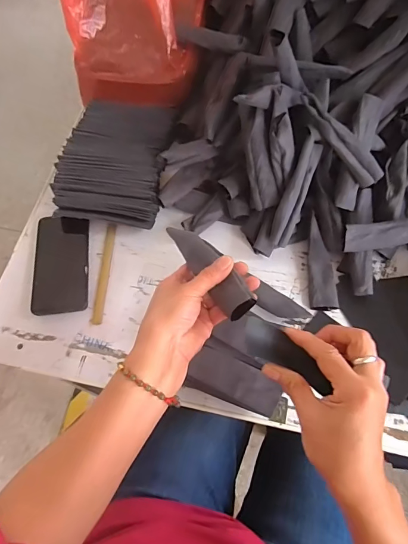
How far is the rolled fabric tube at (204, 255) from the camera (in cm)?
43.1
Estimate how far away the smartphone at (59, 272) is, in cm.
58.0
